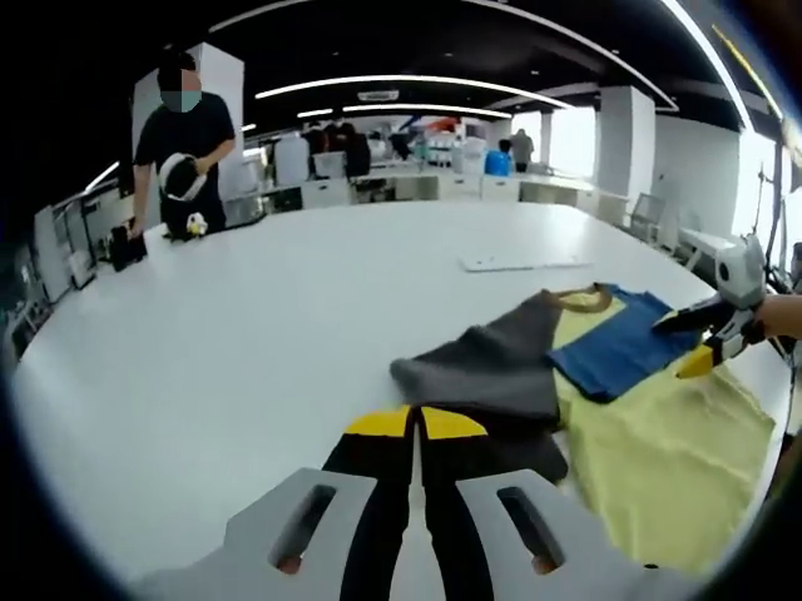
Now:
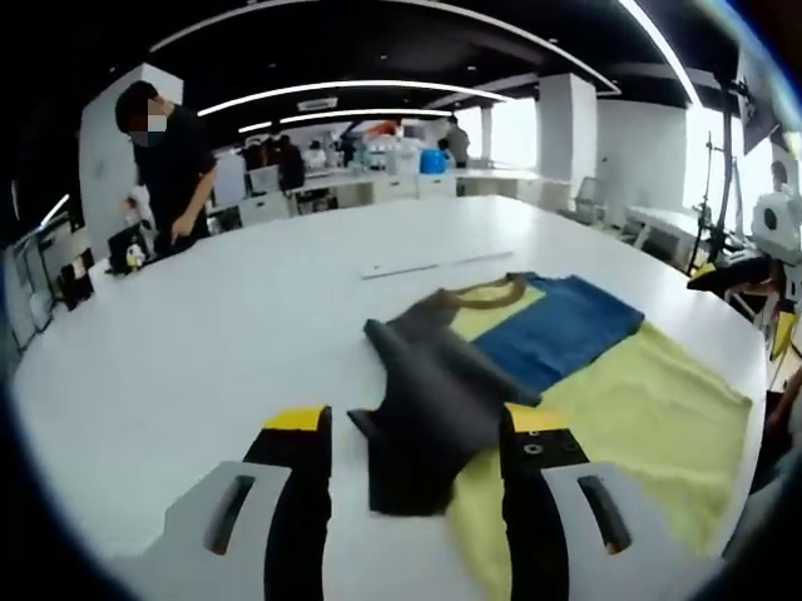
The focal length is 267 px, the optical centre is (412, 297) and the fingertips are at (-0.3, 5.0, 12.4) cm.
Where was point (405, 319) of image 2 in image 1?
[516, 315]
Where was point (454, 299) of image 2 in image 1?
[557, 301]
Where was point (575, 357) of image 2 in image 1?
[656, 362]
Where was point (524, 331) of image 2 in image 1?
[618, 335]
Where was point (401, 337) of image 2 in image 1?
[512, 332]
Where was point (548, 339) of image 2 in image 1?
[634, 345]
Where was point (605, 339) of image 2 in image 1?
[674, 351]
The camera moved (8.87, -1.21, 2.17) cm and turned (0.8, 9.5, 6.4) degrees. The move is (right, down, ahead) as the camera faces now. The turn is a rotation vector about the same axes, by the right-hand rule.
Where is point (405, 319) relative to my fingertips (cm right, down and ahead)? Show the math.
Match in image 1: (516, 315)
Lens distortion: too large to triangulate
Depth ≈ 30.1 cm
Right of the camera = (x − centre x) × depth ÷ focal length = (405 − 412) × 30.1 ÷ 267 = -0.8 cm
Down from the camera = (y − centre y) × depth ÷ focal length = (319 − 297) × 30.1 ÷ 267 = 2.5 cm
From the fingertips = (right, down, depth) − fingertips = (-0.8, 2.5, 30.1) − (-0.3, 5.0, 12.4) = (-0.5, -2.5, 17.7) cm
Would the fingertips close on that exact spot? no
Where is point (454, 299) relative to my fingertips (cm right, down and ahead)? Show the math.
Match in image 1: (557, 301)
Lens distortion: too large to triangulate
Depth ≈ 33.8 cm
Right of the camera = (x − centre x) × depth ÷ focal length = (454 − 412) × 33.8 ÷ 267 = 5.3 cm
Down from the camera = (y − centre y) × depth ÷ focal length = (299 − 297) × 33.8 ÷ 267 = 0.3 cm
From the fingertips = (right, down, depth) − fingertips = (5.3, 0.3, 33.8) − (-0.3, 5.0, 12.4) = (5.6, -4.7, 21.4) cm
Would the fingertips close on that exact spot? no
